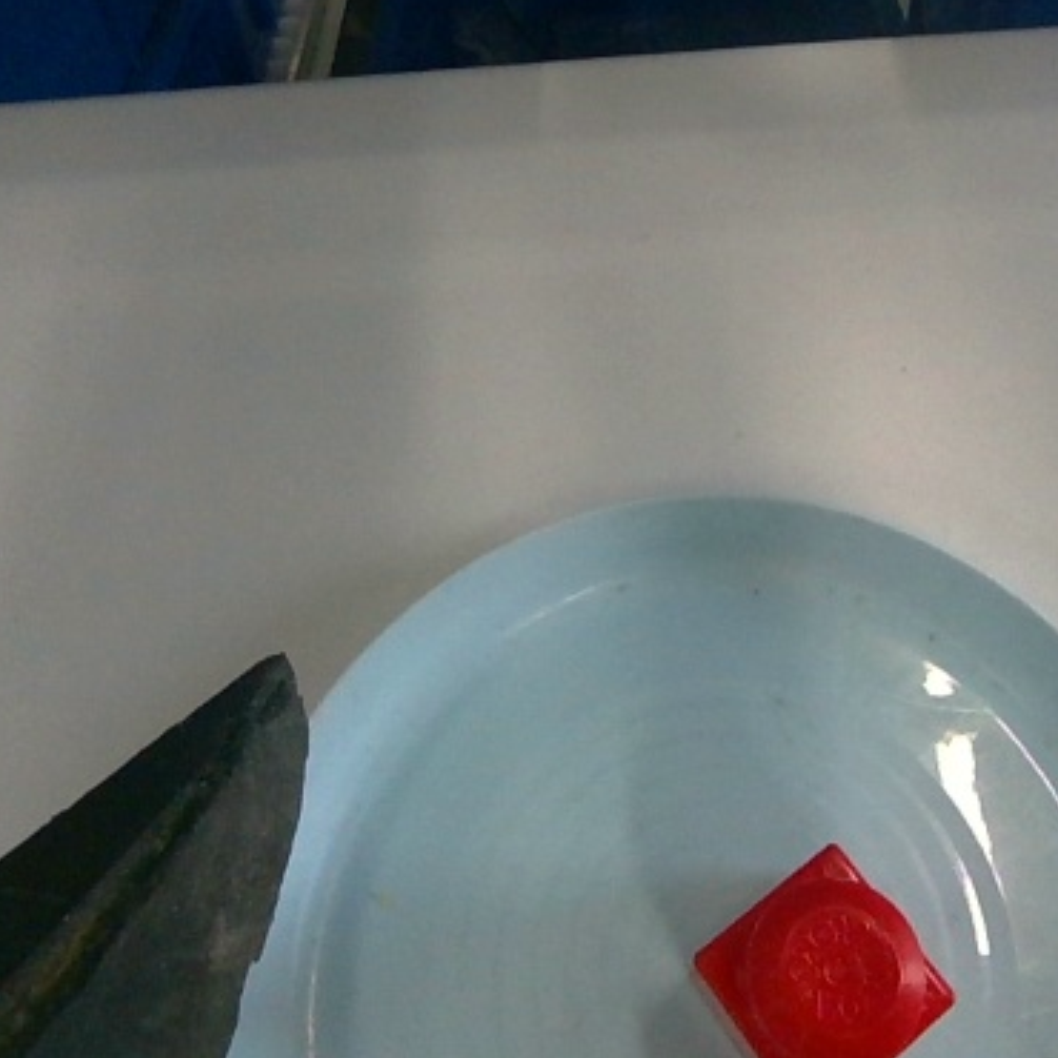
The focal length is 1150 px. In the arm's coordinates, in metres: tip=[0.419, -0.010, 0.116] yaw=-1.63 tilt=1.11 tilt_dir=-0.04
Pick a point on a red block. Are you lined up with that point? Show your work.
Red block: at (827, 973)
Spot straight below the gripper: (754, 915)
Offset right in the image ≈ 0.011 m
Offset up in the image ≈ -0.009 m
Image right, in the arm's axes = (cos(yaw), sin(yaw)) = (cos(-1.63), sin(-1.63)) = (-0.059, -0.998)
Image up, in the arm's axes = (-sin(yaw), cos(yaw)) = (0.998, -0.059)
Move = offset right × image right + offset up × image up = 0.011 × (-0.059, -0.998) + (-0.009) × (0.998, -0.059) = (-0.010, -0.010) m
New position = tip + move = (0.419, -0.010) + (-0.010, -0.010) = (0.409, -0.020) m
Length of the move = √((-0.010)² + (-0.010)²) = 0.014 m
Lined up (within 0.02 m)? 0.014 < 0.02, so yes
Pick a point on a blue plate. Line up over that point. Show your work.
Blue plate: at (487, 882)
Spot straight below the gripper: (754, 915)
Offset right in the image ≈ -0.051 m
Offset up in the image ≈ 0.014 m
Image right, in the arm's axes = (cos(yaw), sin(yaw)) = (cos(-1.63), sin(-1.63)) = (-0.059, -0.998)
Image up, in the arm's axes = (-sin(yaw), cos(yaw)) = (0.998, -0.059)
Move = offset right × image right + offset up × image up = -0.051 × (-0.059, -0.998) + 0.014 × (0.998, -0.059) = (0.017, 0.050) m
New position = tip + move = (0.419, -0.010) + (0.017, 0.050) = (0.436, 0.040) m
Length of the move = √(0.017² + 0.050²) = 0.053 m
Lined up to begin with (within 0.02 m)? 0.053 ≥ 0.02, so no
